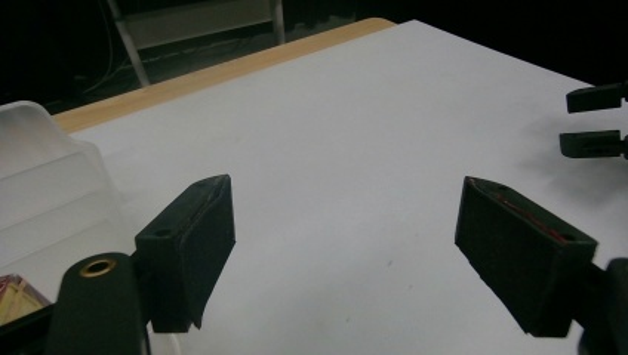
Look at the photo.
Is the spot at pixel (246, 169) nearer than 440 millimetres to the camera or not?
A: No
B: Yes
B
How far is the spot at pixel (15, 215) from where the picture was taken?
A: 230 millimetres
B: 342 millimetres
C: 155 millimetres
A
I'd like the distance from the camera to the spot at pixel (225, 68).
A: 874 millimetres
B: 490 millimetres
B
